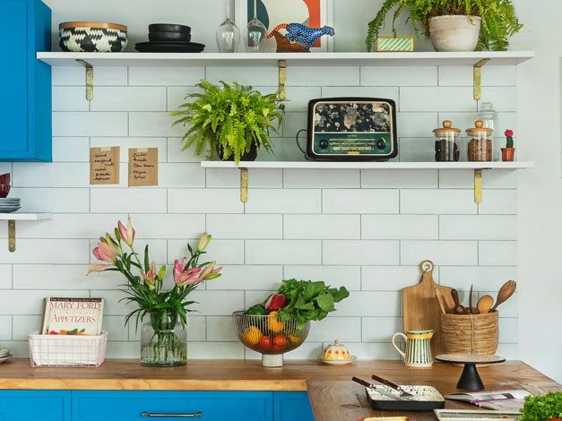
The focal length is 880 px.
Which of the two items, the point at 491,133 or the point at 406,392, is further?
the point at 491,133

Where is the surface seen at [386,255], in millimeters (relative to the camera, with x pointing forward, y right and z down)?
(3931, 472, 202)

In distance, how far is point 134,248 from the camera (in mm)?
4000

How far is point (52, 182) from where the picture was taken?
4.01 metres

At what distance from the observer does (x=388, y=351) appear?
3.92m

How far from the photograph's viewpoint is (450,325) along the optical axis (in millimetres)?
3699

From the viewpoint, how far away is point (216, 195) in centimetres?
397

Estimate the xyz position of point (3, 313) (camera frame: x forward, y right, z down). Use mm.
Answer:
(4019, -1244, 464)

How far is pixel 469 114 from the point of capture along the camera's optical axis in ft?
12.8

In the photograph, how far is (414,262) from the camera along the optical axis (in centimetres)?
392

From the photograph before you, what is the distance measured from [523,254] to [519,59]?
2.83ft

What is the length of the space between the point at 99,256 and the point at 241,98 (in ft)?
2.94

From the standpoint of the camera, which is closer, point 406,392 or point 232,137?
point 406,392

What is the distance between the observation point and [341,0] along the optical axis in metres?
3.94

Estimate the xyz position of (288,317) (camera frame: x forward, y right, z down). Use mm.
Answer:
(3618, 30, 438)

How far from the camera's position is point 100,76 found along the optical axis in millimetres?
3998

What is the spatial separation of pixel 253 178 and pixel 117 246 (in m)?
0.66

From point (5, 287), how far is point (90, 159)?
2.26ft

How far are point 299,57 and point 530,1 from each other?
1086mm

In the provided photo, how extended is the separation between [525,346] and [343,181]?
1095 mm
